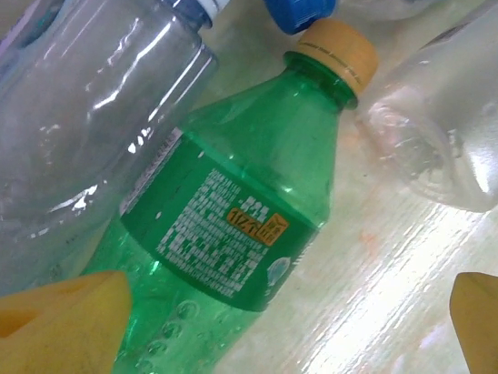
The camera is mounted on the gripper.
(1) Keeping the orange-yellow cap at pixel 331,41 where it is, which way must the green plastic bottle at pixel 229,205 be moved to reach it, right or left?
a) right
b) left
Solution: a) right
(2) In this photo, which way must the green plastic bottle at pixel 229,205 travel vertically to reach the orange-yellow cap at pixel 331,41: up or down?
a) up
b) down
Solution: a) up
